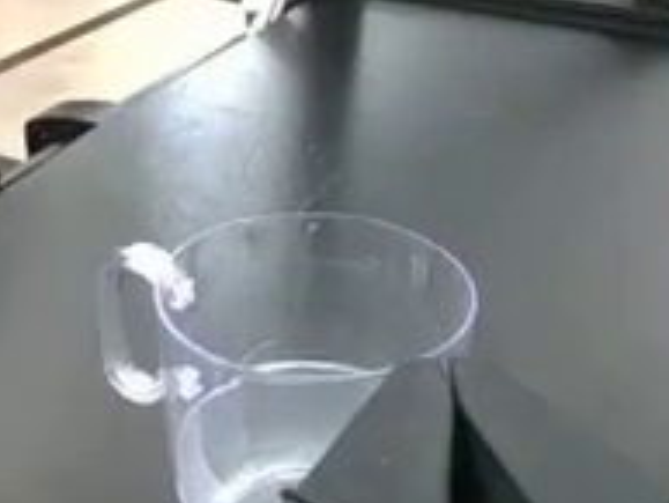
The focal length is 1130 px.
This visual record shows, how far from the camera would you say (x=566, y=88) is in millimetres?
588

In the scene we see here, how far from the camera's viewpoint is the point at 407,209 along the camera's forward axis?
468 millimetres

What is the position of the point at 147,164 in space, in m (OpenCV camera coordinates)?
(-0.082, -0.038, 0.496)

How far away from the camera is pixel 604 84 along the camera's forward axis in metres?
0.594

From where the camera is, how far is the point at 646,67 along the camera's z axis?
2.025ft

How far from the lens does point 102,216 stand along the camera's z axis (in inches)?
17.91

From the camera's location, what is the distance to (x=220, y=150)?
50.9cm

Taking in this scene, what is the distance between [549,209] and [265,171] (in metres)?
0.123

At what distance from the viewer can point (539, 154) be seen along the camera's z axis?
1.688ft

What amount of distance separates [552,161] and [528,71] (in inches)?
4.36

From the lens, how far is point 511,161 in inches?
20.08

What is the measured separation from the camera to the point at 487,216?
1.521 ft

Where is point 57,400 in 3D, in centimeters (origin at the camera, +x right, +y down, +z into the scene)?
(-8.6, 4.6, 35.3)

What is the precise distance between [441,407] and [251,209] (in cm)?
37.7

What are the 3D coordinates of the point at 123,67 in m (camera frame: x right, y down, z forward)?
(-0.532, -0.464, 2.834)
